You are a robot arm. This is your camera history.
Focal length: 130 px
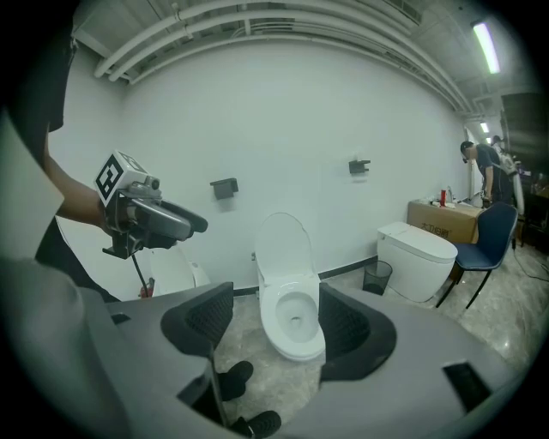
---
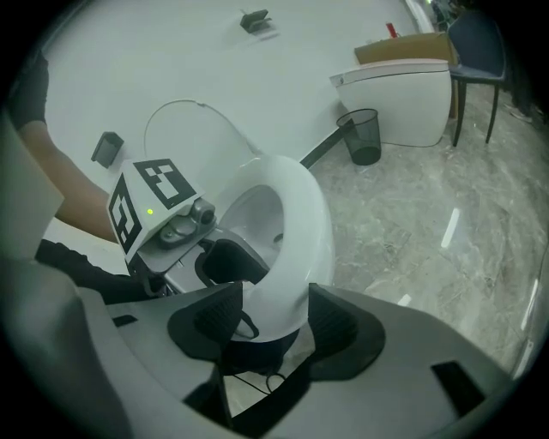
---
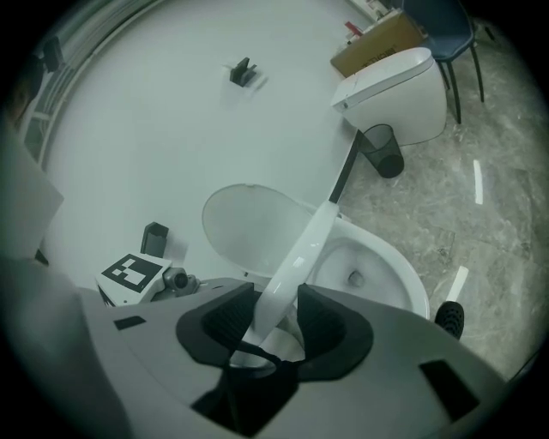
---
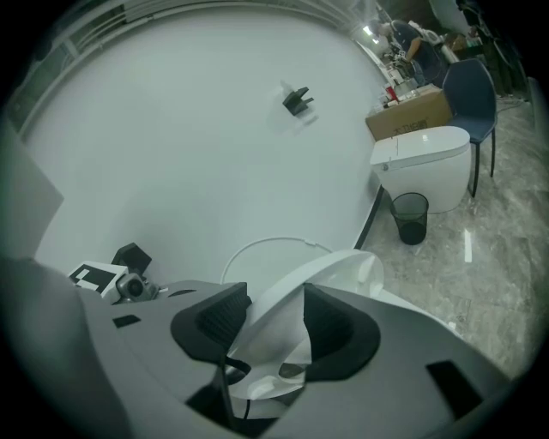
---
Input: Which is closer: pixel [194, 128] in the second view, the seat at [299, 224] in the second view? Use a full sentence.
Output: Between pixel [194, 128] in the second view and the seat at [299, 224] in the second view, the lens is nearest to the seat at [299, 224] in the second view.
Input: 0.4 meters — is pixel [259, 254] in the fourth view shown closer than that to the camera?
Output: Yes
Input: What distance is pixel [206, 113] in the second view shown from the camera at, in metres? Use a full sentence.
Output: The z-distance from the camera to pixel [206, 113] in the second view shown is 0.355 meters.
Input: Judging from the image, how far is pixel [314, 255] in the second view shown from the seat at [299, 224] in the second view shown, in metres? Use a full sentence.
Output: The direct distance between pixel [314, 255] in the second view shown and the seat at [299, 224] in the second view shown works out to 0.043 meters.
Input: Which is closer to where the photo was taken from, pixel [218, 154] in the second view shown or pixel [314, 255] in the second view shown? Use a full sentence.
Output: Between pixel [218, 154] in the second view shown and pixel [314, 255] in the second view shown, the lens is nearest to pixel [314, 255] in the second view shown.
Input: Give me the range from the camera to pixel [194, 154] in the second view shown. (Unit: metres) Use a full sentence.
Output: From where the picture was taken, pixel [194, 154] in the second view shown is about 0.404 meters away.
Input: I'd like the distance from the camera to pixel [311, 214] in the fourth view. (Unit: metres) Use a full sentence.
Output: Measured from the camera, pixel [311, 214] in the fourth view is 0.679 meters away.
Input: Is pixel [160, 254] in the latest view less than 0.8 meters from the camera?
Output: Yes
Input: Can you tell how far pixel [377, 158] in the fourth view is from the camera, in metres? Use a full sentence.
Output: Looking through the camera, pixel [377, 158] in the fourth view is about 0.680 meters away.
